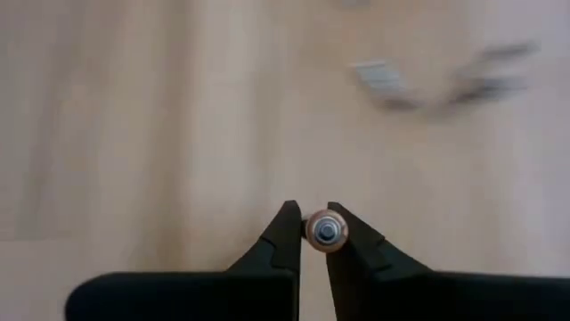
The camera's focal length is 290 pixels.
**Question:** How far into the scene is the surface at column 99, row 81, counting from the camera?
**Answer:** around 6.3 inches

**Question:** Tell me how far into the scene the single battery near column 324, row 232 sits, measured from the camera.
**Answer:** around 3.3 inches

**Question:** Say the depth of the surface at column 309, row 213.
**Answer:** around 6.8 inches

**Question:** how far away is the single battery near column 324, row 232 from the surface at column 262, row 115
**Answer:** around 4.3 inches

**Question:** Which is more close to camera, the surface at column 393, row 173 or the surface at column 88, row 149?
**Answer:** the surface at column 88, row 149

